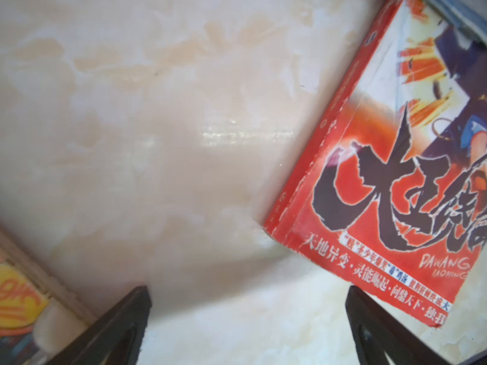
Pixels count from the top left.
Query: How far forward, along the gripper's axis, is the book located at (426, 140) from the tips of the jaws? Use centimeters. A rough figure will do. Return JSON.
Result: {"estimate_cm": 5}
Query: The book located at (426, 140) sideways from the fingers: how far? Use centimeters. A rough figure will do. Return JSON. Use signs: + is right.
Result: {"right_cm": 10}
